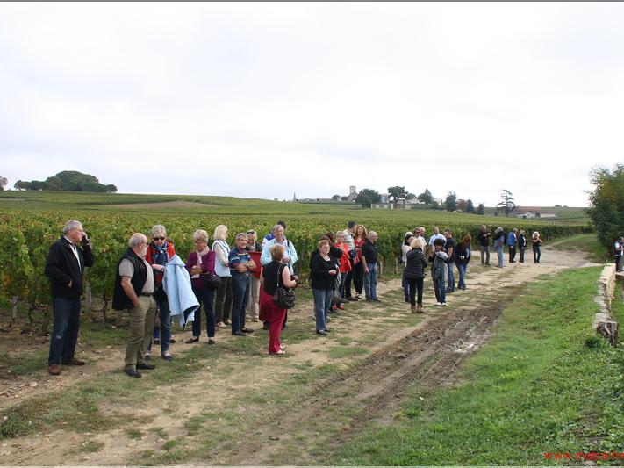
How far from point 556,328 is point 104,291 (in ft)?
30.6

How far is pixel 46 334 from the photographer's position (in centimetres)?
899

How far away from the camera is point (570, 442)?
14.6ft

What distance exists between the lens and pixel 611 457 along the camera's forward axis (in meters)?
4.13

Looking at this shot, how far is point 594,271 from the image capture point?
20.7 m

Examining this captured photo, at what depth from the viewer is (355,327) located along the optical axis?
10875 millimetres

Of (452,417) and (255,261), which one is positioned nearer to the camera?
(452,417)

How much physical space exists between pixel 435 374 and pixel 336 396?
1.83 metres

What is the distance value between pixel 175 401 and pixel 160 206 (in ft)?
203

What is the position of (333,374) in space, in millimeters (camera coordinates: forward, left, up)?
(7505, -334, -2138)

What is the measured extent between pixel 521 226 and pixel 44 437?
167 feet

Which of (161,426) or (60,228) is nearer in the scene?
(161,426)

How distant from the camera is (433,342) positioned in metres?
9.59

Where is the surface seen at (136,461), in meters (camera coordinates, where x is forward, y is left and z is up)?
(4.82, 1.71, -2.21)

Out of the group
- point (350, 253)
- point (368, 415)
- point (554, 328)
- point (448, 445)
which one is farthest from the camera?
point (350, 253)

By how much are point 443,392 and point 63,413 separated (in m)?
4.80

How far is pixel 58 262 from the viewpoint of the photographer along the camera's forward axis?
708 centimetres

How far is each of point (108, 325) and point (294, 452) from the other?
643 cm

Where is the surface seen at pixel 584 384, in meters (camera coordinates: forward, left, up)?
(5.93, -3.28, -1.81)

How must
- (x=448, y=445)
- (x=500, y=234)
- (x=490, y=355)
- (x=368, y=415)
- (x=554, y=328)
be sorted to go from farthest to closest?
(x=500, y=234) → (x=554, y=328) → (x=490, y=355) → (x=368, y=415) → (x=448, y=445)

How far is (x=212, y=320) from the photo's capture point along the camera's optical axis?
355 inches

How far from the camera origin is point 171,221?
73.2 ft

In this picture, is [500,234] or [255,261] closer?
[255,261]
